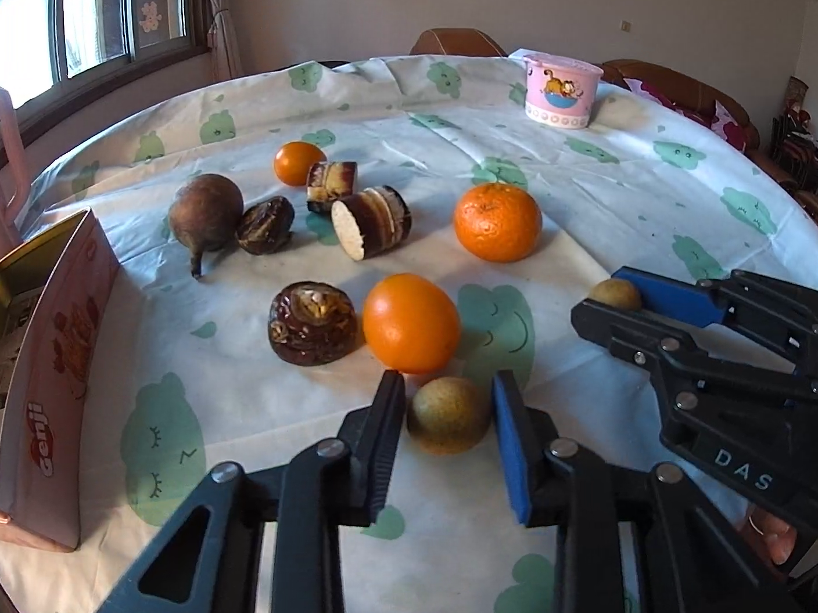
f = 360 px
Q1. Disregarding distance from the camera, which is smaller: the round yellow-brown fruit at x=449, y=414 or the orange at x=410, y=317?
A1. The round yellow-brown fruit

Q2. What 3D move in camera directions (left/right, up/down, forward/back) takes the round yellow-brown fruit at x=449, y=414 to the position of the orange at x=410, y=317? No need to be exact.
A2. 1 cm to the left, 3 cm up, 2 cm forward

